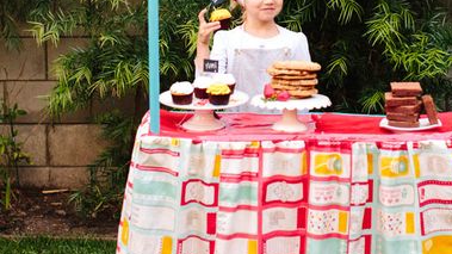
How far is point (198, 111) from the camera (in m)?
3.414
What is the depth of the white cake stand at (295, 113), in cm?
335.0
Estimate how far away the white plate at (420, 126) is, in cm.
339.5
